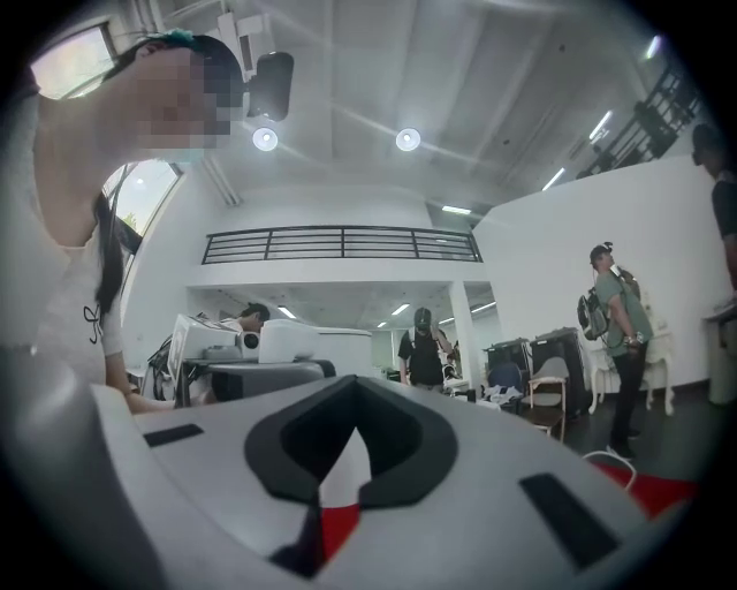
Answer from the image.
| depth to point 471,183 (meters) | 3.9 |
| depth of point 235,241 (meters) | 3.0 |
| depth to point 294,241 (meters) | 3.2 |
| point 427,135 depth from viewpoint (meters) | 2.9 |
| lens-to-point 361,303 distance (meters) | 4.2 |
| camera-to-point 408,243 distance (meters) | 3.4 |
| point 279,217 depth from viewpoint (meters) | 3.3 |
